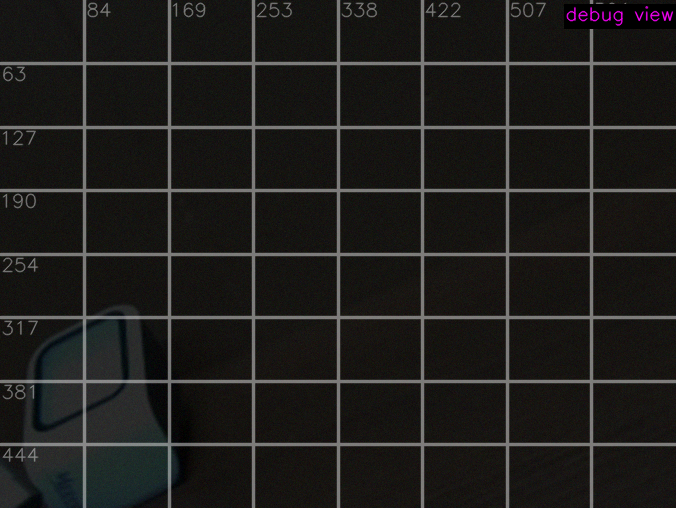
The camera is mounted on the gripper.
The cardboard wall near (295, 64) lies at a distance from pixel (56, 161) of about 19.2 centimeters.
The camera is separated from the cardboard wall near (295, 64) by 60.1 centimeters.
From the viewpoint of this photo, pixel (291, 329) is 66.8 centimeters away.
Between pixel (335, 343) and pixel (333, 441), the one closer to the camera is pixel (333, 441).
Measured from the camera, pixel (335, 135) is 61.9 centimeters away.
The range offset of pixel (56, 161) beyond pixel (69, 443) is 10.8 centimeters.
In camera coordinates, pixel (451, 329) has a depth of 55.1 centimeters.
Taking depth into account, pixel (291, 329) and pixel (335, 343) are 6.5 centimeters apart.
